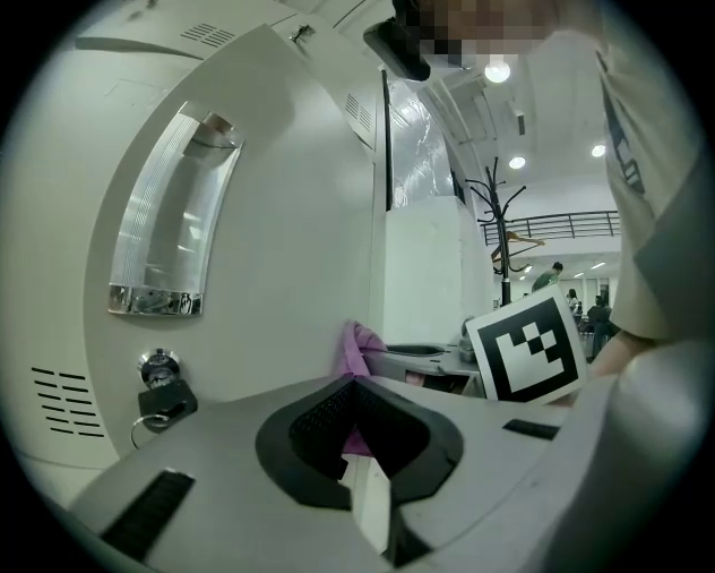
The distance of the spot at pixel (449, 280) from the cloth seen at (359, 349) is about 13.8 centimetres.
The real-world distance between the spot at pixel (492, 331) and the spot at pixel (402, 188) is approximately 32.2 centimetres.
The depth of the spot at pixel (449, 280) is 19.9 centimetres.
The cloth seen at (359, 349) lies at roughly 18.0 centimetres from the camera.
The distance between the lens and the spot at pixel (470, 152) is 315.7 centimetres.
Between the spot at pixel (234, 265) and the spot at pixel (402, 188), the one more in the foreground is the spot at pixel (234, 265).
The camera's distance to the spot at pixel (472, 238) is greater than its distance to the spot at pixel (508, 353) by 15.5 centimetres.
